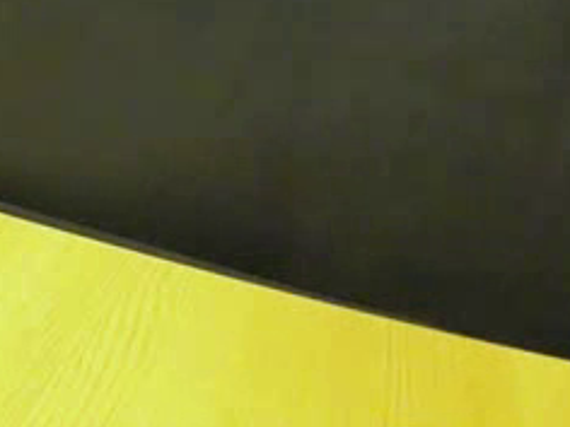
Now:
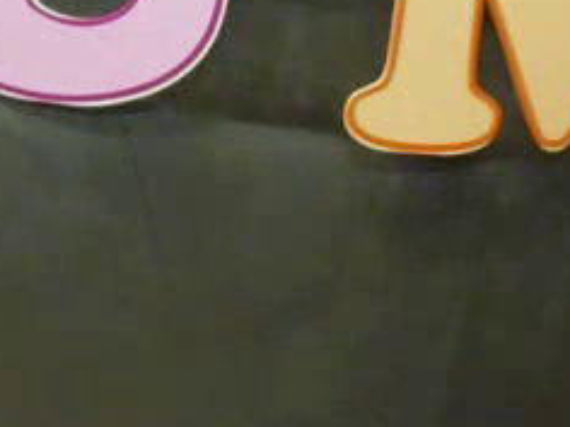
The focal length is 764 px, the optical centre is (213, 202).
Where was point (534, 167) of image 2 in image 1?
out of view
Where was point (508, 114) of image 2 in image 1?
out of view
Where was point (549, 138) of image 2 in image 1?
out of view
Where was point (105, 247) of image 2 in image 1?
out of view
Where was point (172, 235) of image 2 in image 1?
out of view
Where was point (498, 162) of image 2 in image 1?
out of view
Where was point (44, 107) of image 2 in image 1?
out of view
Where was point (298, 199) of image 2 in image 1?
out of view
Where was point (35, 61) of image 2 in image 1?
out of view
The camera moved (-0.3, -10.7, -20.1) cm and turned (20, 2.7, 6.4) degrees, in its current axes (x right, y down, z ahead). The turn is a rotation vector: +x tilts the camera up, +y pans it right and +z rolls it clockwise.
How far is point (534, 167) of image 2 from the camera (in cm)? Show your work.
Match in image 1: out of view, so can't triangulate
Depth by eye ≈ 54.1 cm
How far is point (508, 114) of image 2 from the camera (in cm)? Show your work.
Match in image 1: out of view, so can't triangulate
Depth by eye ≈ 53.7 cm
